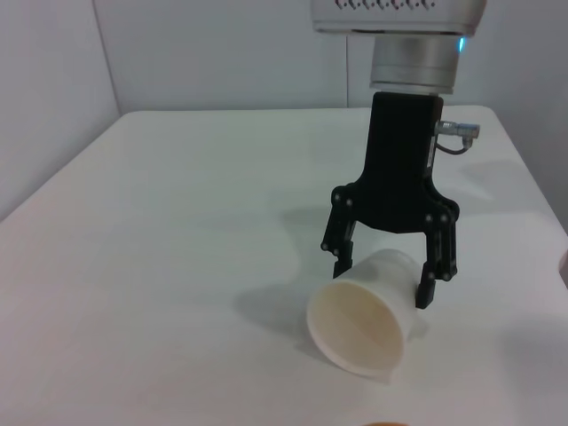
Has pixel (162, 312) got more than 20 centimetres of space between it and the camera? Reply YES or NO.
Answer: YES
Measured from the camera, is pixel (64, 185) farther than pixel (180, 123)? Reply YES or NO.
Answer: NO
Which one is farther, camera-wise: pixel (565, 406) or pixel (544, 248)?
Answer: pixel (544, 248)
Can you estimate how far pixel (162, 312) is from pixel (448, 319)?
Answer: around 23.2 centimetres
